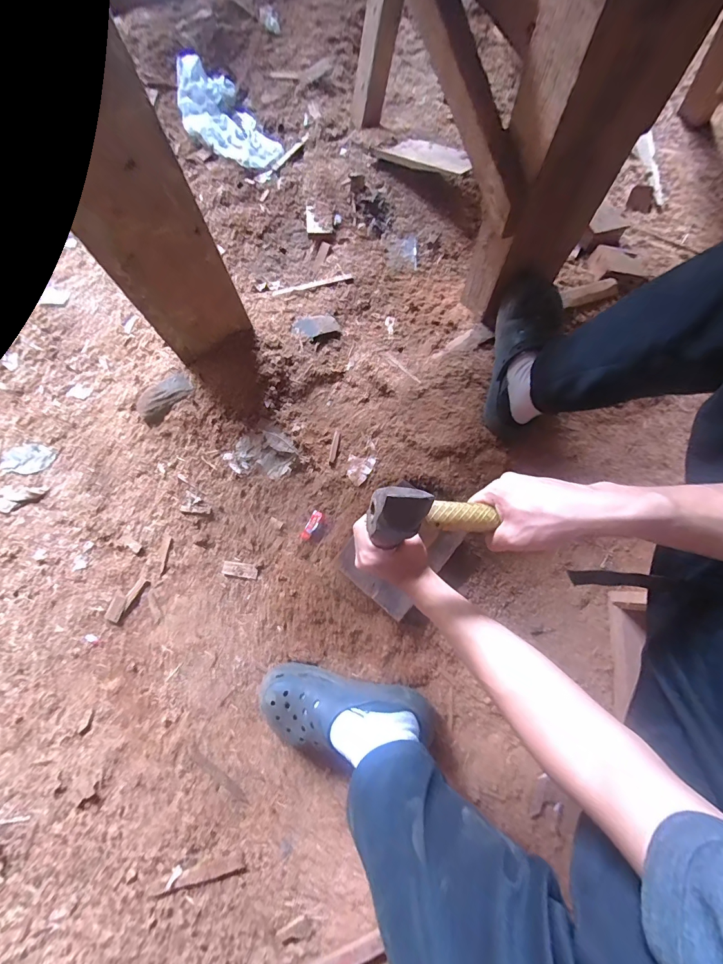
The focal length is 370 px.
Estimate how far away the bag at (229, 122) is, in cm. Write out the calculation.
Edges: (177, 57), (265, 170)
True span: about 33.7 cm
Span in pixels = sqrt((265 - 177)^2 + (170 - 57)^2) = 143 px
Depth = focal length * true span / span in pixels = 370 * 33.7 / 143 = 87.2 cm
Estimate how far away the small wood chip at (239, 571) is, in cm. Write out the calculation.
Edges: (221, 567), (258, 573)
True span: about 6.3 cm
Span in pixels = sqrt((258 - 221)^2 + (573 - 567)^2) = 37 px
Depth = focal length * true span / span in pixels = 370 * 6.3 / 37 = 63.0 cm
